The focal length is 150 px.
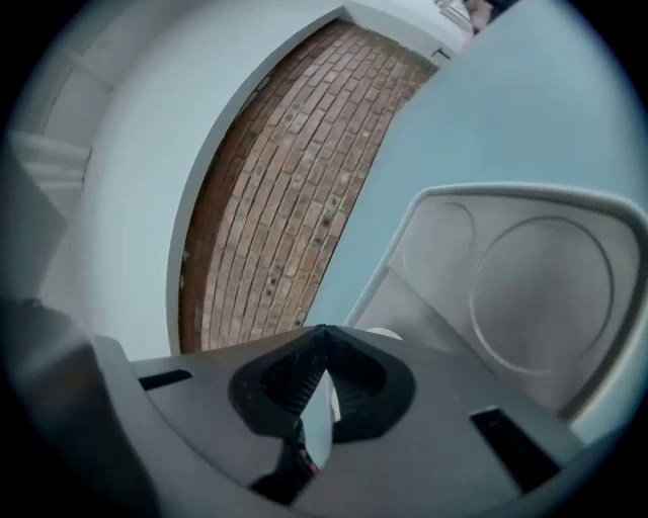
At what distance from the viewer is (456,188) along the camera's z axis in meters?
0.127

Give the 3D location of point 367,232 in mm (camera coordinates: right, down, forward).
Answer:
(117, -67, 428)

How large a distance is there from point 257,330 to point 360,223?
31.07 inches

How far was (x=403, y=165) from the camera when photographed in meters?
0.344

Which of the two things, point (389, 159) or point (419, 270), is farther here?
point (389, 159)

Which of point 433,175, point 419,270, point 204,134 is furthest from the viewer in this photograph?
point 204,134

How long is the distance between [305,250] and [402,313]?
60.5cm

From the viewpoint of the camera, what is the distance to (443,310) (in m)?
0.105

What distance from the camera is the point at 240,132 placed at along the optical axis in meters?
0.589

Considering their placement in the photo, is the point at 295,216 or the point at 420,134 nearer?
the point at 420,134

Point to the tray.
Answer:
[542,294]

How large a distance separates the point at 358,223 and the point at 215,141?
74.8 cm

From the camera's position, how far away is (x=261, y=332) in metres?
0.784

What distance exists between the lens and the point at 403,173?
1.079 feet

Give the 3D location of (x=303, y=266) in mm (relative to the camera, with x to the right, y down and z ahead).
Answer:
(-112, 54, 737)

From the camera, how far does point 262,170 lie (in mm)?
641

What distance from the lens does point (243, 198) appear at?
65.6 centimetres

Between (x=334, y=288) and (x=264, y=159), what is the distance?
26.36 inches
